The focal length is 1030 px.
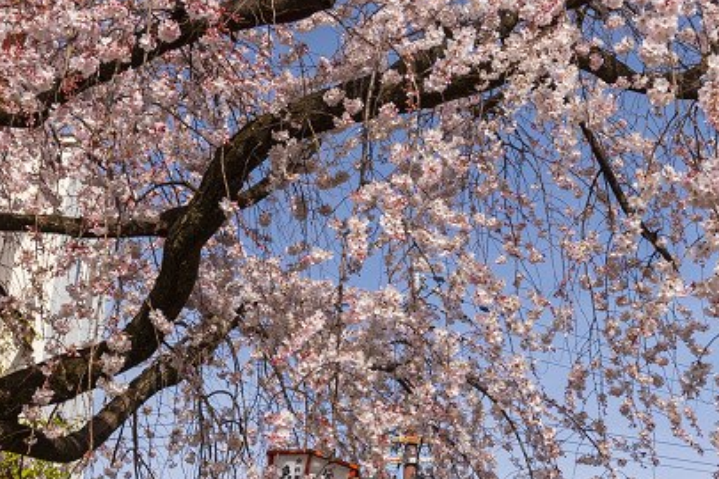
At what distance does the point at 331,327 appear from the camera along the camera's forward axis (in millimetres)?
4491

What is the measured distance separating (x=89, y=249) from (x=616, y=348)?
2.65 m

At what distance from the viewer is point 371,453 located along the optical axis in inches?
208

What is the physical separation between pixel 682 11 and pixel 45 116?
3.20m

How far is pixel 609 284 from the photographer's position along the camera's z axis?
15.7 ft

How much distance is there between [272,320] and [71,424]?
720cm

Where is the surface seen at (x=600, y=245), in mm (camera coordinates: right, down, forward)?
(1103, 28, 4632)

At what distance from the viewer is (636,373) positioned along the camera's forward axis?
186 inches

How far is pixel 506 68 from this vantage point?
4.60 m

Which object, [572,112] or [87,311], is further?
[87,311]

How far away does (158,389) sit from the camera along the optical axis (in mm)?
5791

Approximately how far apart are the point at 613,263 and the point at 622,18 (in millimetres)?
1168

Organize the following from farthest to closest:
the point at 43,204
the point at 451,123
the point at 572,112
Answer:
the point at 43,204 > the point at 451,123 > the point at 572,112

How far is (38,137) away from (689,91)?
10.5ft

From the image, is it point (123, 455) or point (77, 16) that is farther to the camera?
point (123, 455)

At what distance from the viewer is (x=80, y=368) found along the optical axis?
17.9 feet

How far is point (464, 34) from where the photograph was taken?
4.64m

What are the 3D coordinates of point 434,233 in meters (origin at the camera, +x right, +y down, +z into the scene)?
(0.33, -0.03, 4.53)

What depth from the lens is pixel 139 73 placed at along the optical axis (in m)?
5.76

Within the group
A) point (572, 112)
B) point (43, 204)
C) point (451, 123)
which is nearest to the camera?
point (572, 112)

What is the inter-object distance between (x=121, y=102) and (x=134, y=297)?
109cm

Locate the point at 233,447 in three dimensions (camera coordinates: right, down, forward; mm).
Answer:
(-688, 1144, 5662)
